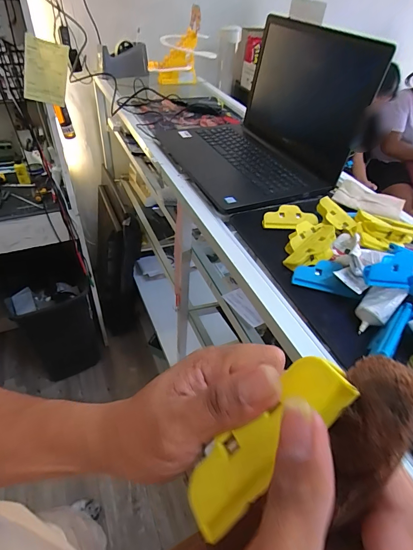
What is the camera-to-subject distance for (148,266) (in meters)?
1.572

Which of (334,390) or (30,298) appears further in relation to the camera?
(30,298)

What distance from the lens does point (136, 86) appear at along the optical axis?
1155 mm

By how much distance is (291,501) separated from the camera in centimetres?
11.9

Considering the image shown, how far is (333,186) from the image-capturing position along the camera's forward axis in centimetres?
68.4

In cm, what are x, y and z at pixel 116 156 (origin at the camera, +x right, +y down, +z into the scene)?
(-39.4, -51.9, 145.1)

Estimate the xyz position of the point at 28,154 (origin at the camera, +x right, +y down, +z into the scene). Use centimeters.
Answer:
(-65.9, -44.5, 122.9)

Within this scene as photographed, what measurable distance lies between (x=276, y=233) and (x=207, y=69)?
3.211 feet

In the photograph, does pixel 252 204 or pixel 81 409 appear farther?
pixel 252 204

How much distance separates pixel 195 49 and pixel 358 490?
4.423 feet

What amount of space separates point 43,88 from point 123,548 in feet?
4.567

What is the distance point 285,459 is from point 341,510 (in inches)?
1.22

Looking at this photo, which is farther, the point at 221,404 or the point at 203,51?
the point at 203,51

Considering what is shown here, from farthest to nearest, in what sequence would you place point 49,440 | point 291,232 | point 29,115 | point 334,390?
1. point 29,115
2. point 291,232
3. point 49,440
4. point 334,390

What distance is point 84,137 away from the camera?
4.629ft

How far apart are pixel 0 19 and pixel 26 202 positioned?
48.6 centimetres

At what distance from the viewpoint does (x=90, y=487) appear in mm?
1146

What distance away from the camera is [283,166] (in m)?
0.728

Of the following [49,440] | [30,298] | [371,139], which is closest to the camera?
[49,440]

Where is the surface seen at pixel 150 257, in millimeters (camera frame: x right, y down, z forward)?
(-279, -85, 1646)

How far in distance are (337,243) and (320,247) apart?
4.7 cm

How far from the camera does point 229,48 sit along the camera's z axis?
121.2cm

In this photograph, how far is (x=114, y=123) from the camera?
1301 mm
